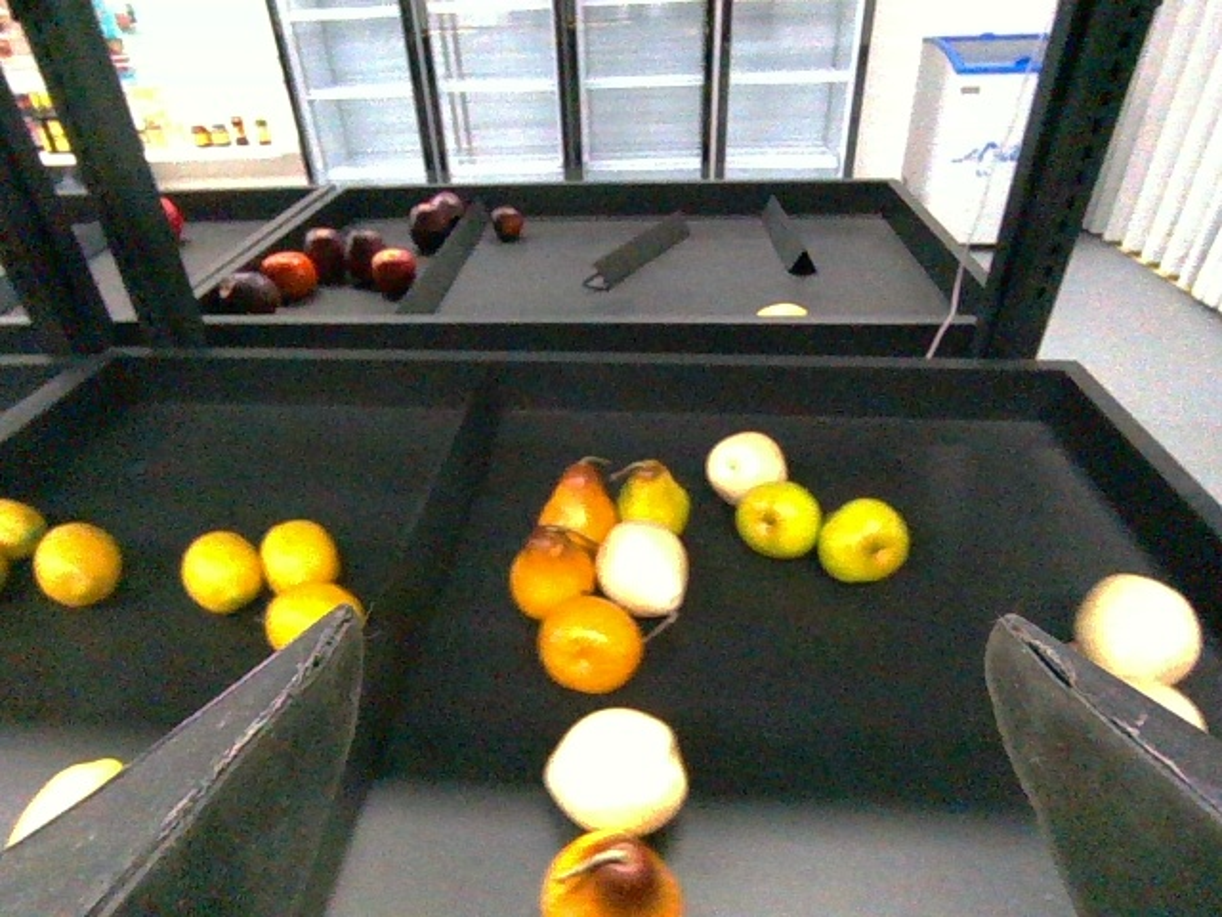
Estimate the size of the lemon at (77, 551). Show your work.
True size ≈ 8.0 cm
Edge pixels: (77, 522), (77, 606)
Size in the image = 606 - 522 = 84 px
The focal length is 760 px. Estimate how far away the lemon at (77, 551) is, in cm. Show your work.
Depth = focal length * true size / size in the image = 760 * 8.0 / 84 = 72.4 cm
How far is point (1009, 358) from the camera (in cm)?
89.7
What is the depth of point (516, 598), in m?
0.70
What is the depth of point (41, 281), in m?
0.95
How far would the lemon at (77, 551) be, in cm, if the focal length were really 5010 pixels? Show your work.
Depth = focal length * true size / size in the image = 5010 * 8.0 / 84 = 477.1 cm
